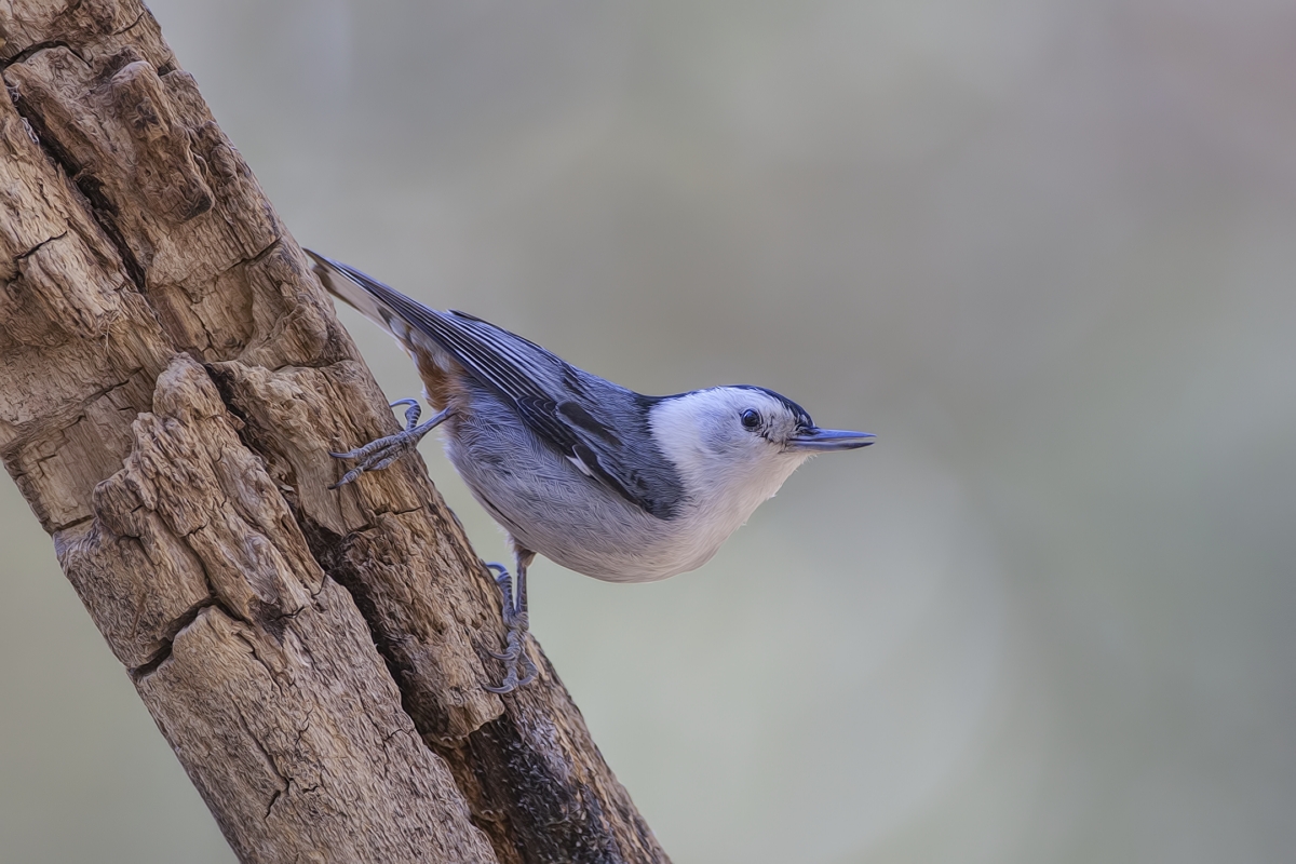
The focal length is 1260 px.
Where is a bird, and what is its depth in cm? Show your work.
Position in the image: (578, 453)
Edges: (306, 251), (753, 511)
Span in pixels = √((753 - 306)² + (511 - 251)²) = 517 px
Actual span ≈ 12.0 cm
Depth = focal length · actual span / span in pixels = 1260 · 12.0 / 517 = 29.2 cm
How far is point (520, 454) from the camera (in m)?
0.289
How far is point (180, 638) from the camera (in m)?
0.230
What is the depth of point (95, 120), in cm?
24.4
